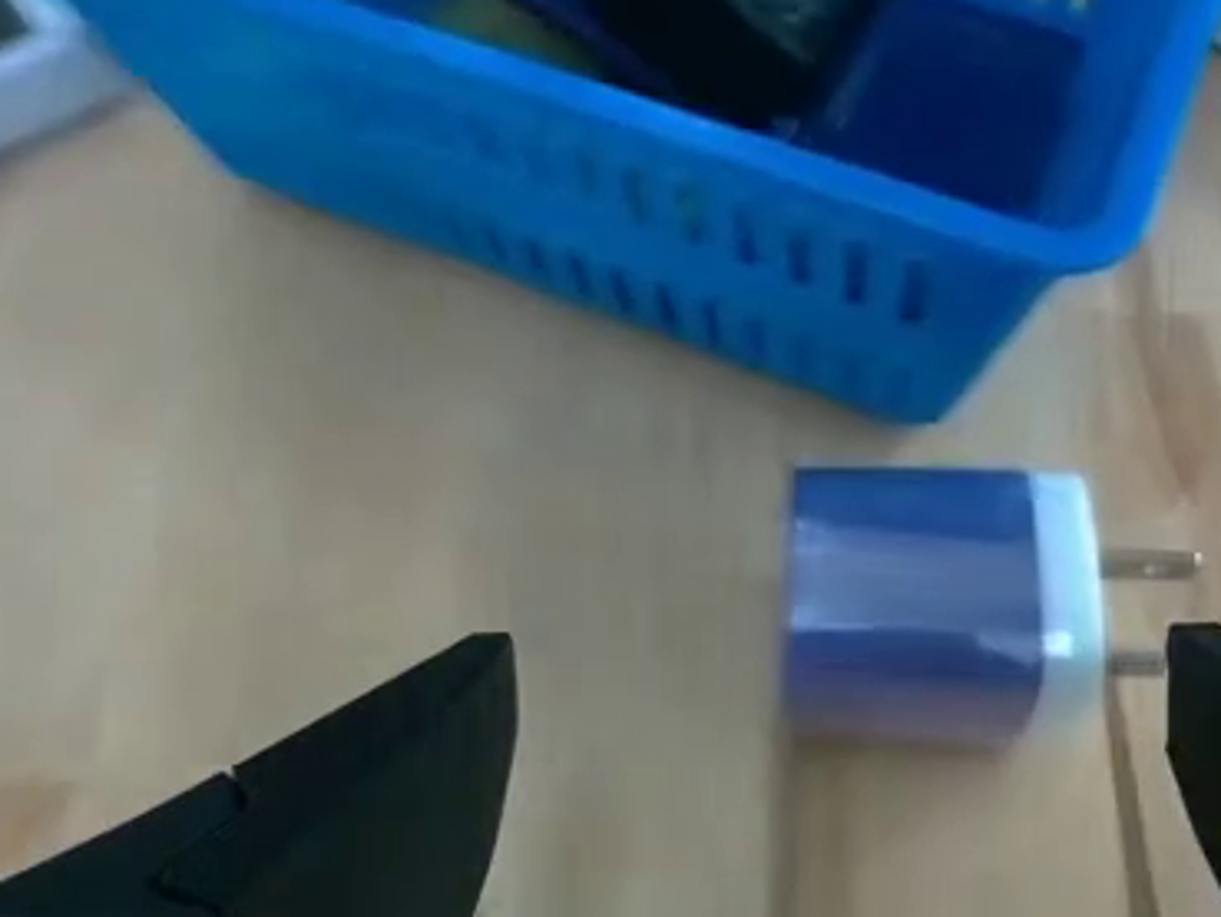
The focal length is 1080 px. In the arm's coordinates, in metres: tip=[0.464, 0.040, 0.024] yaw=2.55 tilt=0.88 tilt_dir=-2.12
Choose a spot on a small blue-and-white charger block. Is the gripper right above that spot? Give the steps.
Small blue-and-white charger block: at (941, 607)
Spot straight below the gripper: (863, 721)
Error right in the picture ≈ 0.008 m
Error up in the picture ≈ 0.009 m
Picture right, in the arm's axes = (cos(yaw), sin(yaw)) = (cos(2.55), sin(2.55)) = (-0.830, 0.558)
Picture up, in the arm's axes = (-sin(yaw), cos(yaw)) = (-0.558, -0.830)
Move = error right × picture right + error up × picture up = 0.008 × (-0.830, 0.558) + 0.009 × (-0.558, -0.830) = (-0.012, -0.003) m
Target = tip + move = (0.464, 0.040) + (-0.012, -0.003) = (0.452, 0.037) m
Length of the move = √((-0.012)² + (-0.003)²) = 0.012 m
Lined up (within 0.02 m)? 0.012 < 0.02, so yes
